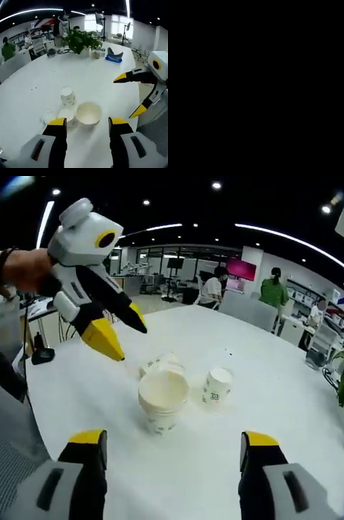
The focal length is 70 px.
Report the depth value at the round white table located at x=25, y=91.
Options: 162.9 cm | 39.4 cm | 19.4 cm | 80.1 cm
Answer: 39.4 cm
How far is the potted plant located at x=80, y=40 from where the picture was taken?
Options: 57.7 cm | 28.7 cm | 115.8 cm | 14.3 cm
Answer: 57.7 cm
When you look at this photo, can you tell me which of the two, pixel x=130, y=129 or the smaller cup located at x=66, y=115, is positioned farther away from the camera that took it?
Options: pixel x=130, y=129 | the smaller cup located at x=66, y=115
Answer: the smaller cup located at x=66, y=115
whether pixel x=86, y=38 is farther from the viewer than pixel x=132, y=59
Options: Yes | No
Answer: No
